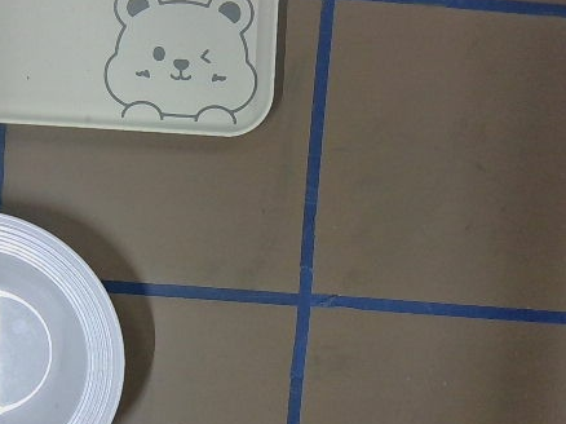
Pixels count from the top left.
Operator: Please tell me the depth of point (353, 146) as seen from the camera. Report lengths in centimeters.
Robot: The z-distance from the camera to point (353, 146) is 47.0 centimeters.
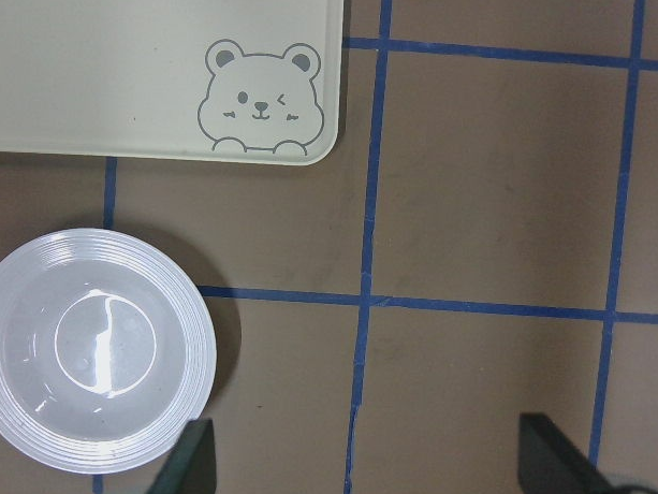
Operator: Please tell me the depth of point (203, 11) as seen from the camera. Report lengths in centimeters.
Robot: The z-distance from the camera to point (203, 11) is 45.1 centimeters.
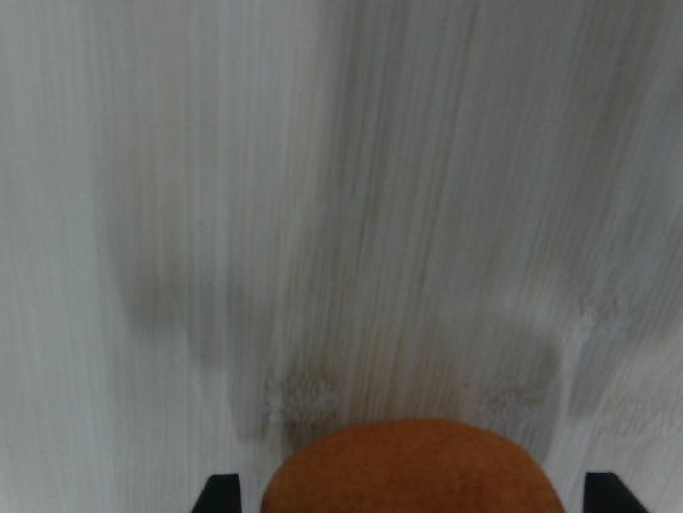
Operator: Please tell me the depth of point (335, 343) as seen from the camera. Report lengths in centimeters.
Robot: The z-distance from the camera to point (335, 343) is 14.4 centimeters.
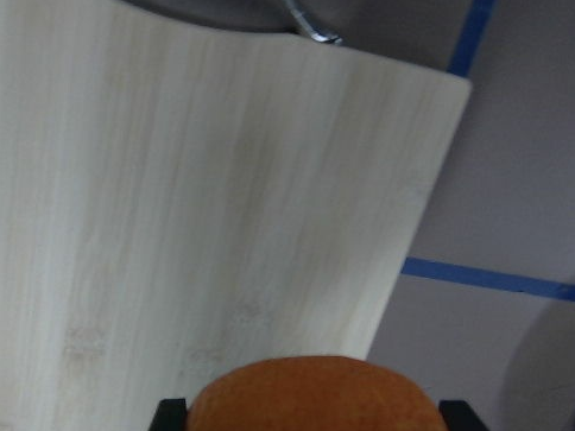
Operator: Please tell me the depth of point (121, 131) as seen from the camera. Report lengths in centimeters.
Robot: The z-distance from the camera to point (121, 131) is 22.4 centimeters.
